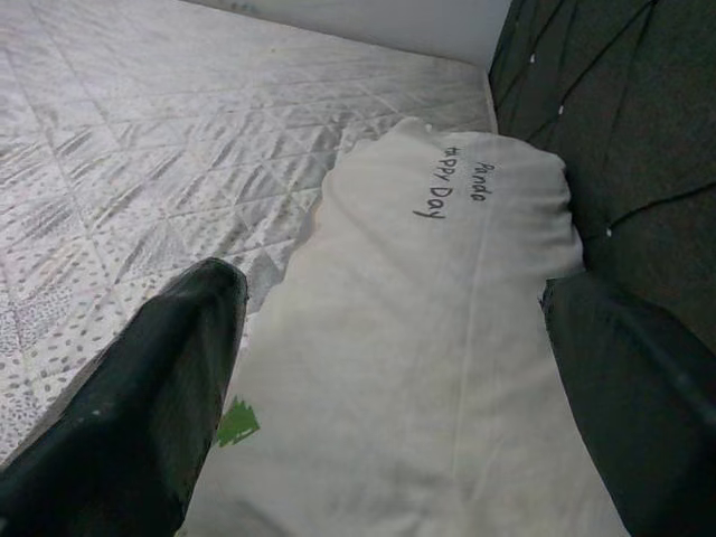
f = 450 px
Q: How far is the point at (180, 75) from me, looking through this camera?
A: About 0.949 meters
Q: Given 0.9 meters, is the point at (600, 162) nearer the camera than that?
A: Yes
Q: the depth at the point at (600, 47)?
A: About 0.544 meters
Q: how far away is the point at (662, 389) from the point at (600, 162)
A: About 0.488 meters
